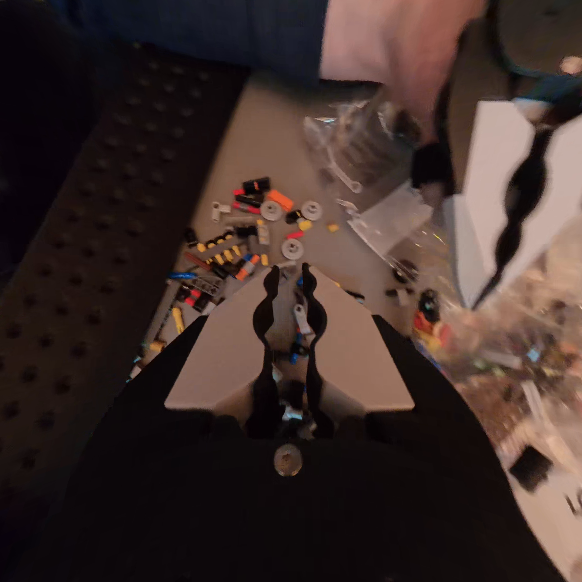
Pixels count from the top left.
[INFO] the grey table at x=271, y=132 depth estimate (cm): 23.8
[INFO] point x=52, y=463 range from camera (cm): 14.5
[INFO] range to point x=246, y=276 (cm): 20.5
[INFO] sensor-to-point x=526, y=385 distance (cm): 16.6
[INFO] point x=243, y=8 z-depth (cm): 17.8
